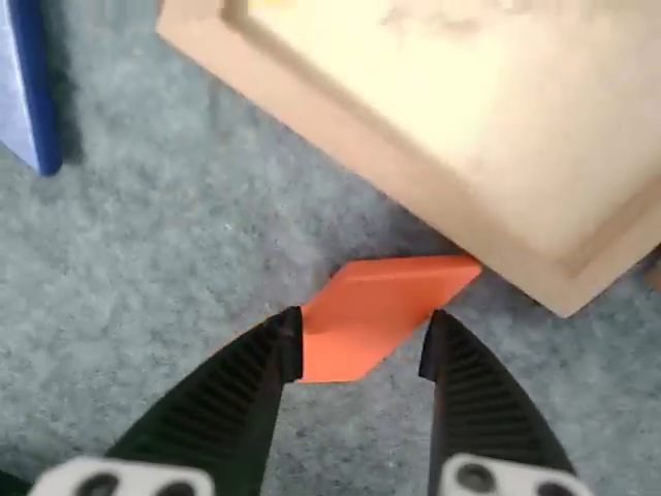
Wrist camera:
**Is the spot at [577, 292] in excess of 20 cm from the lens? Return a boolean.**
False

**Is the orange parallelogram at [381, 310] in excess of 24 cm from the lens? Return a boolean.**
False

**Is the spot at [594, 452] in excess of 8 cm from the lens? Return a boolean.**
True

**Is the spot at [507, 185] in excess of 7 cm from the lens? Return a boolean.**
True

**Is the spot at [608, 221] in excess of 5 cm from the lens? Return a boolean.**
True

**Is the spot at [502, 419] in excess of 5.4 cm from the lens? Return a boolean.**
True

